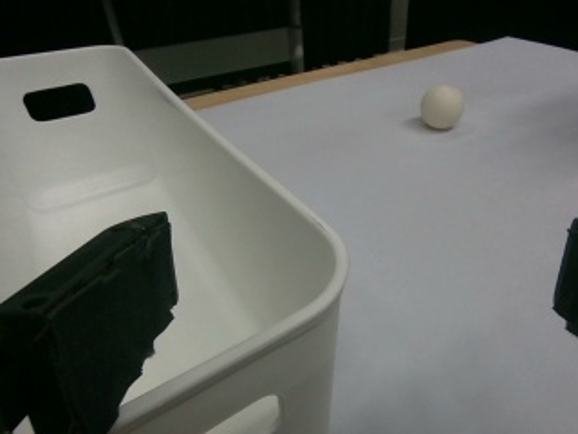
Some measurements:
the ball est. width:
3.7 centimetres
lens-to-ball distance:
35.4 centimetres
